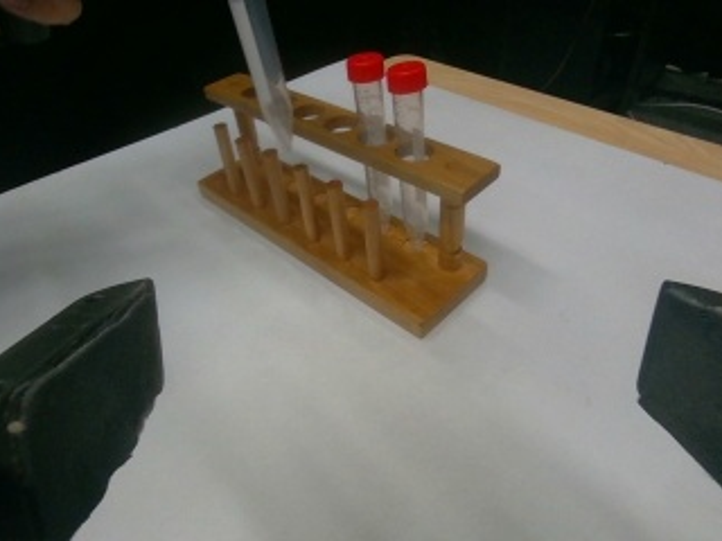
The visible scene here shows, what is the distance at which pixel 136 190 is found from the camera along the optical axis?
0.437 meters

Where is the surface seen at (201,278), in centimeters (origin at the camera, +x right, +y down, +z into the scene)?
(-11.2, 0.6, 34.2)

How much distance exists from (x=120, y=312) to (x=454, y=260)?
24.7cm

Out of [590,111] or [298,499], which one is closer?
[298,499]

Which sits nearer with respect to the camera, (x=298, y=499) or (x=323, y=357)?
(x=298, y=499)

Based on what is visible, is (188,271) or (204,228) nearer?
(188,271)

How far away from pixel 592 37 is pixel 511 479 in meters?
1.528

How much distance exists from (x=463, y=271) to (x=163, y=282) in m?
0.206

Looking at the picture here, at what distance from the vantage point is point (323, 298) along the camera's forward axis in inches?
12.60

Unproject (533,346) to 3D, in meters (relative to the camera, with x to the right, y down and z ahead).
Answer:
(0.098, 0.043, 0.281)

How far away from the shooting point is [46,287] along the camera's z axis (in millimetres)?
345

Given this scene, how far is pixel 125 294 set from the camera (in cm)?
7.8

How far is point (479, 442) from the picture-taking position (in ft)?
0.786

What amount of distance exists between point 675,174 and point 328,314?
0.301 meters

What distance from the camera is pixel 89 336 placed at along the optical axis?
0.067 metres

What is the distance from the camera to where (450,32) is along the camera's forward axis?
1.523 meters

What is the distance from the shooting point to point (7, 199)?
0.441 m

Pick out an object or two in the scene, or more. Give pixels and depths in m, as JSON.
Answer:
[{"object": "wooden rack", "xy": [414, 287], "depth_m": 0.300}]
